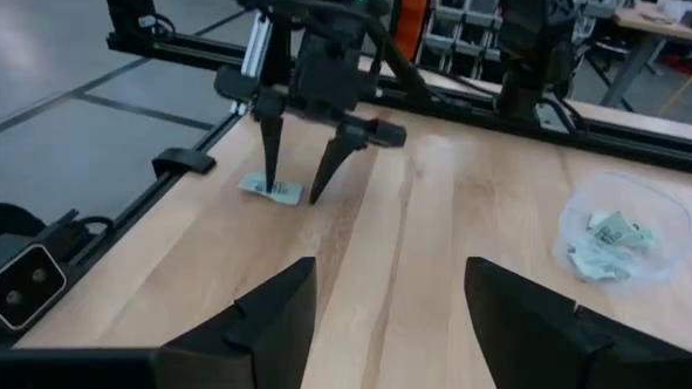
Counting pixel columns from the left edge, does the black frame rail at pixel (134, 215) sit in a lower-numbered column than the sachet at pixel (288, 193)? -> Yes.
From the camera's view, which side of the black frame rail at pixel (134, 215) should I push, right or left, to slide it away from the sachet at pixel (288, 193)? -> Right.
